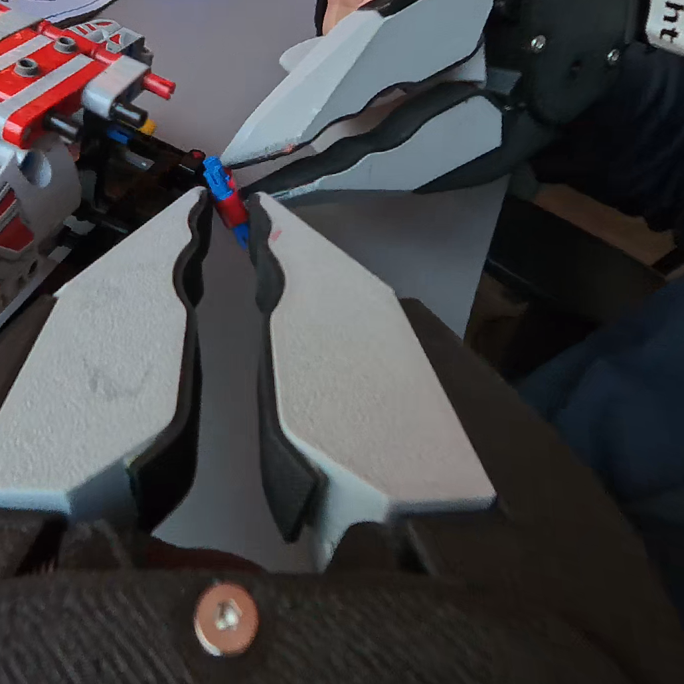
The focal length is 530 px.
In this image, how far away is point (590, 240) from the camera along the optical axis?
47.0 centimetres

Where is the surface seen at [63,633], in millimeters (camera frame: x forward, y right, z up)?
(50, -26, -26)

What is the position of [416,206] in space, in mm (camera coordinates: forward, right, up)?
(290, 37, 75)

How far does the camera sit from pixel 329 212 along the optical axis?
0.261 meters

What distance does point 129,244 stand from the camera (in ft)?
0.328

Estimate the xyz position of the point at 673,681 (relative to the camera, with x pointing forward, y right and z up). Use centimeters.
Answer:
(6.3, 2.9, -3.0)

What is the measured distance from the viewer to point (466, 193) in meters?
0.314

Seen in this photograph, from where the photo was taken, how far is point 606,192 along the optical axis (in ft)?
1.238

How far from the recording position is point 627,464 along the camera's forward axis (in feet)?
0.835

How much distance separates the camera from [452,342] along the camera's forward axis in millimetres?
93

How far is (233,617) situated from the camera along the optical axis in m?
0.057

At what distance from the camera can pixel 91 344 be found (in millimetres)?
80
